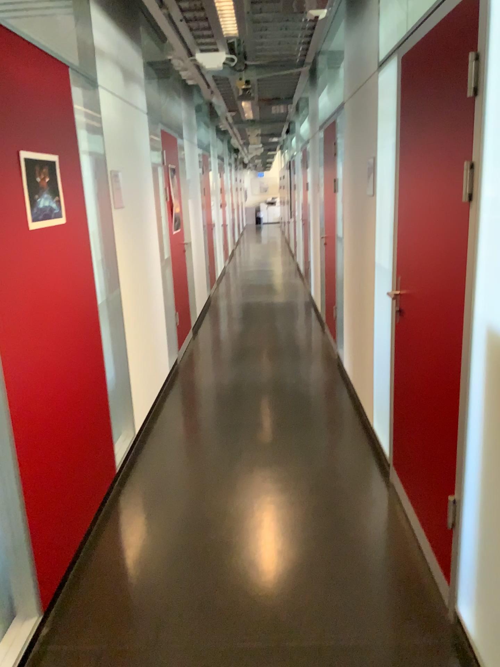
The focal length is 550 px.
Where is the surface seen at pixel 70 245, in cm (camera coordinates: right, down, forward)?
(-79, -36, 245)

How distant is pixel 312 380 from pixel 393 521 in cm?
207

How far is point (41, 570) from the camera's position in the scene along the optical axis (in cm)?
204

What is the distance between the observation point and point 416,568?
7.47 feet

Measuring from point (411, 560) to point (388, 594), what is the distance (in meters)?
0.23

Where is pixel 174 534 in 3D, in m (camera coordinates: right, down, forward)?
(-0.35, 0.98, 2.60)

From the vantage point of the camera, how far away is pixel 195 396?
4367 millimetres

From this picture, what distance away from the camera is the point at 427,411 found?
2254 millimetres

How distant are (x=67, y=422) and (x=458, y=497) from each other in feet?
5.20

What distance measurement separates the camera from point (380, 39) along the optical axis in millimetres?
2924

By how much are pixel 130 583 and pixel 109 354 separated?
1.24 metres

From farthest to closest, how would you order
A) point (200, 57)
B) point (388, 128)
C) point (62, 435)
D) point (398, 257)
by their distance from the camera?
1. point (200, 57)
2. point (388, 128)
3. point (398, 257)
4. point (62, 435)

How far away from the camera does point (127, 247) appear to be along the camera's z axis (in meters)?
3.61

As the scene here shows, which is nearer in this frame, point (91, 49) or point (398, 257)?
point (398, 257)

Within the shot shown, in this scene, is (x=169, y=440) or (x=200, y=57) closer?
(x=200, y=57)

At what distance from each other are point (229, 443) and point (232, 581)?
1282 mm

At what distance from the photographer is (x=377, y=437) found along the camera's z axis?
3311mm

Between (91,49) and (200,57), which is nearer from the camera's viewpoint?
(91,49)

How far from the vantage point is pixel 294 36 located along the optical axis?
314 cm

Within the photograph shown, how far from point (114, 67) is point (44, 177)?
63.0 inches

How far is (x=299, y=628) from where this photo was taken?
2010 millimetres

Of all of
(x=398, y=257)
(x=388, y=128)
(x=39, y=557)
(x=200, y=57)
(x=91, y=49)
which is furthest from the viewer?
(x=200, y=57)

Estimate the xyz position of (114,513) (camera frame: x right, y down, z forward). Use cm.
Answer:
(-68, 95, 280)
